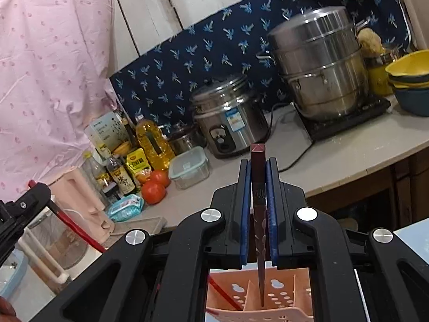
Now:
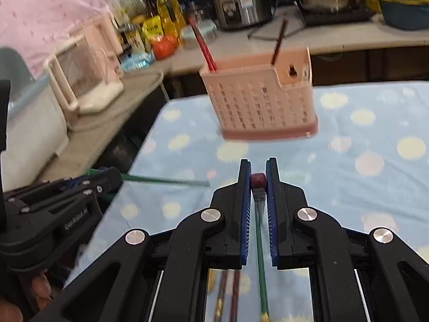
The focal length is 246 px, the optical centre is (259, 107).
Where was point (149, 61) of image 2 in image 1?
[139, 207]
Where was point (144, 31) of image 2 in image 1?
[129, 166]
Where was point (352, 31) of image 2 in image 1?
[369, 137]
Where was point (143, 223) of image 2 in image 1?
out of view
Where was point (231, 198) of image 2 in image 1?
on the gripper
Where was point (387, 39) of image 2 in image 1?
[414, 142]
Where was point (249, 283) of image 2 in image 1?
out of view
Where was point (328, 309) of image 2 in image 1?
on the gripper
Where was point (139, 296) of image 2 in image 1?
on the gripper
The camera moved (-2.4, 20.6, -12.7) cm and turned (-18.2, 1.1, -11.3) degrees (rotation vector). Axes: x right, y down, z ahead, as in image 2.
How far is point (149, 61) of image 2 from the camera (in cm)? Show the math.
Match in image 1: (139, 207)
Lens distortion: too large to triangulate
Depth ≈ 91.5 cm
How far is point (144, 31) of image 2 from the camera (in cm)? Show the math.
Match in image 1: (129, 166)
Lens distortion: too large to triangulate
Depth ≈ 104.3 cm
